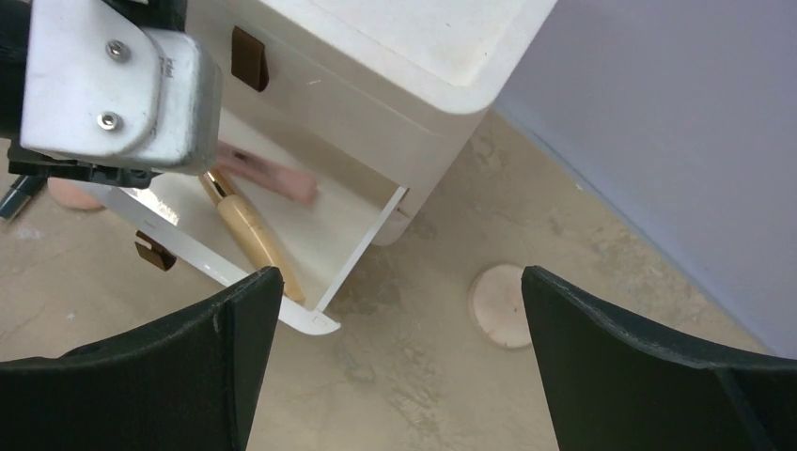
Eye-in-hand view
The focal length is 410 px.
are my fingertips right of the drawer @ 324,232? Return a boolean.
=> True
Tell me: which way should the gripper move sideways to avoid the pink SVMY tube @ 280,178, left or right?
=> Right.
